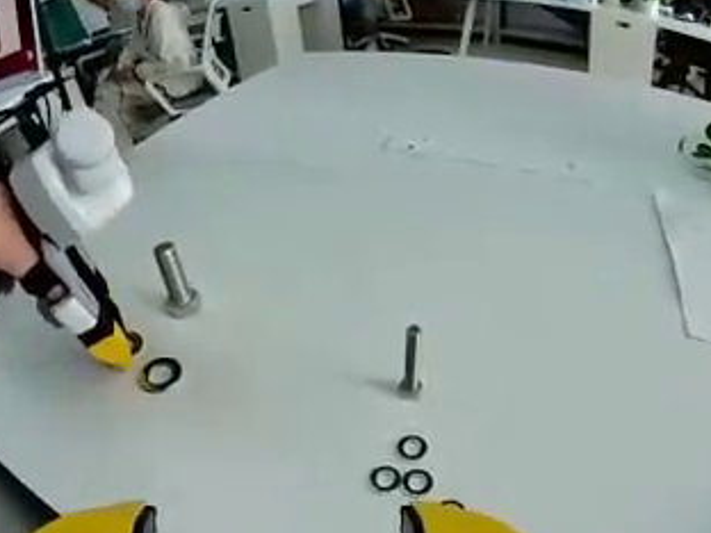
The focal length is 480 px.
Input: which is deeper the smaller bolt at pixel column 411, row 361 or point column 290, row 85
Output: For the smaller bolt at pixel column 411, row 361 versus point column 290, row 85, the deeper object is point column 290, row 85.
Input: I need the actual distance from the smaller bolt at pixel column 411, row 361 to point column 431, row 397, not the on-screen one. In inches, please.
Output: The smaller bolt at pixel column 411, row 361 and point column 431, row 397 are 1.5 inches apart.
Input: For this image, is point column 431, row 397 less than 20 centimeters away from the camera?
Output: no
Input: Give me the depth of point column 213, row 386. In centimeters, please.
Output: Point column 213, row 386 has a depth from the camera of 33.9 centimeters.
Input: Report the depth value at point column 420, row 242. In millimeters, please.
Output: Point column 420, row 242 lies at roughly 471 millimeters from the camera.
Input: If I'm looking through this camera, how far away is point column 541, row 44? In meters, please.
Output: The z-distance from the camera to point column 541, row 44 is 4.780 meters.
